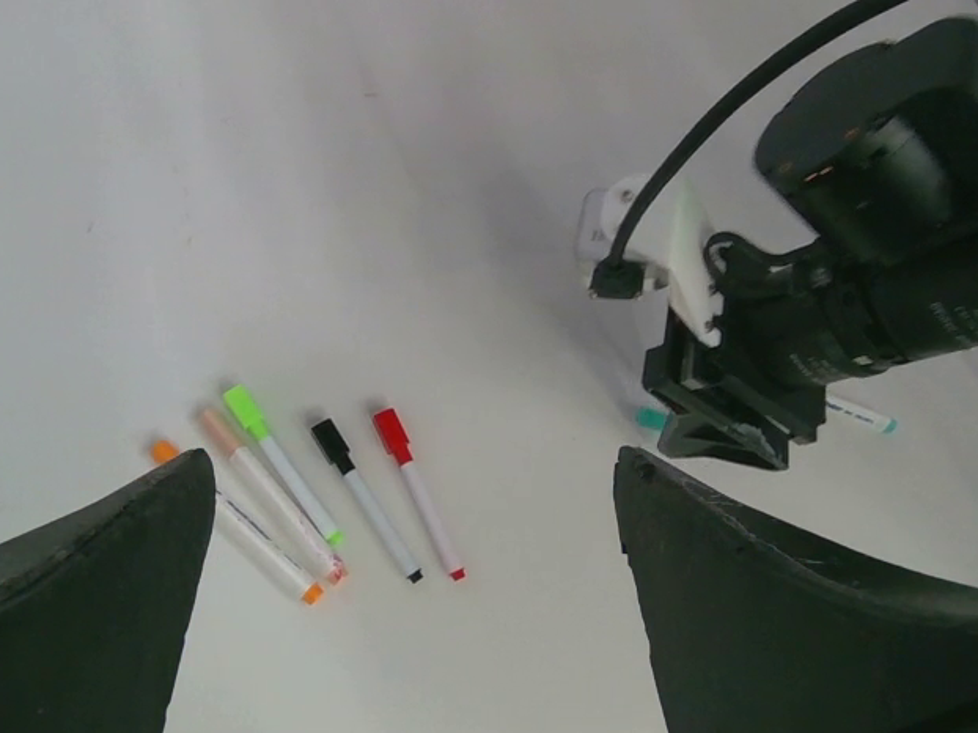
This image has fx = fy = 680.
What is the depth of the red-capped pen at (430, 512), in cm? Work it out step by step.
Actual size ≈ 10.6 cm
Edges: (380, 410), (463, 578)
Apparent size = √((463 - 380)² + (578 - 410)²) = 187 px
Depth = focal length × actual size / apparent size = 680 × 10.6 / 187 = 38.5 cm
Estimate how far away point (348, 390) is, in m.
0.409
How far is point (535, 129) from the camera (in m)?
0.513
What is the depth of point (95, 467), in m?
0.368
